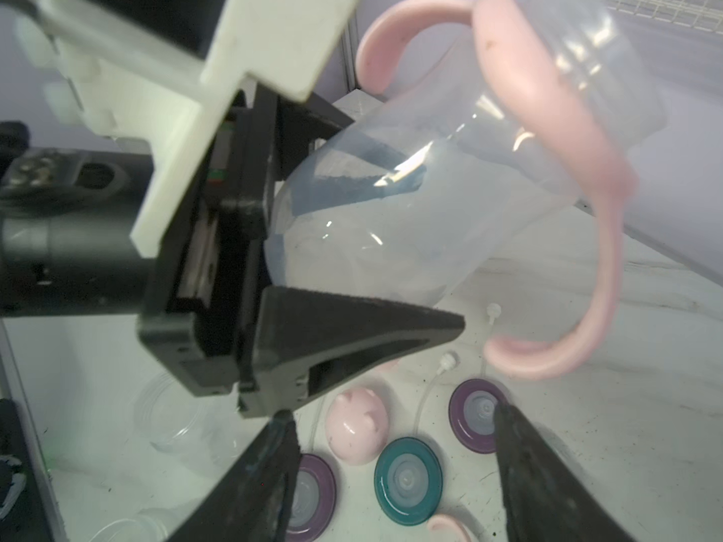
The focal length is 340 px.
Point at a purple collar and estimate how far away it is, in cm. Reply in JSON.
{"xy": [477, 417], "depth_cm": 36.3}
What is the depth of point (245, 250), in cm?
11.0
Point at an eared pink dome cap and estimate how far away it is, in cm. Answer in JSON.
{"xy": [356, 430], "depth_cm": 33.4}
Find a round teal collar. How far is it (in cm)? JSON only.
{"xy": [407, 480], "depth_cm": 32.4}
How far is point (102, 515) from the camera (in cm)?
33.9
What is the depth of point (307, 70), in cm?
7.2
